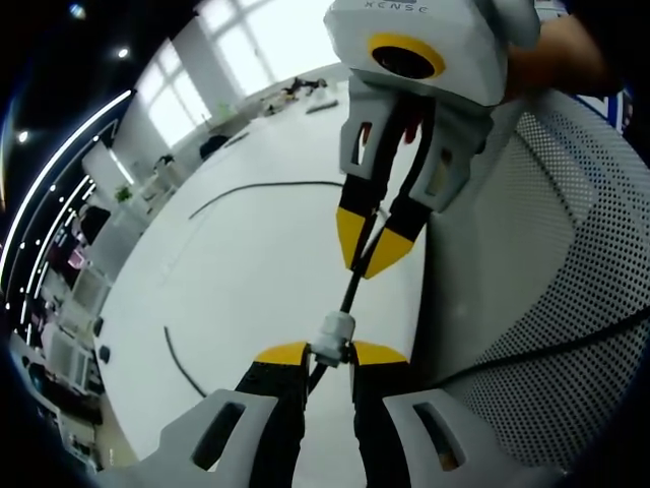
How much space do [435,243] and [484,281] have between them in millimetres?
88

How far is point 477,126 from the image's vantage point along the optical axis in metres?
0.076

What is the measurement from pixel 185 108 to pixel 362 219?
11.693 feet

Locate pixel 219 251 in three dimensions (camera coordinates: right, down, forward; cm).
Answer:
(-23.5, 1.2, 42.4)

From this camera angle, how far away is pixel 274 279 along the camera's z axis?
1.064 ft

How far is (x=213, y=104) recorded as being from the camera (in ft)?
6.819

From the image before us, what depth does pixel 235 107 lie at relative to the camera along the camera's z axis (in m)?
2.089

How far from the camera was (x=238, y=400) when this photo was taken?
5.0 centimetres

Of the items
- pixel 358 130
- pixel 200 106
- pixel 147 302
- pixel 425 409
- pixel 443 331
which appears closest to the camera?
pixel 425 409

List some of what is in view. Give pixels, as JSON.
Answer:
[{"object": "thin black cable", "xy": [353, 285]}, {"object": "small white cable gland", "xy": [334, 333]}]

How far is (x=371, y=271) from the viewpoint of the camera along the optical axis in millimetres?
142

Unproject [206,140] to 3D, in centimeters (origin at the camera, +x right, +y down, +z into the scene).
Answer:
(-98.3, -84.6, 138.1)

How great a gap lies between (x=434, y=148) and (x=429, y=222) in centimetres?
22.2

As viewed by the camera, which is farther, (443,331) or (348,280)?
(348,280)

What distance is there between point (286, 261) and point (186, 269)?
0.289 metres

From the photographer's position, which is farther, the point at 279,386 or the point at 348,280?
the point at 348,280

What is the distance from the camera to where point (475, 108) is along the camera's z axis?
66mm

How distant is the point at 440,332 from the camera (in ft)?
0.651
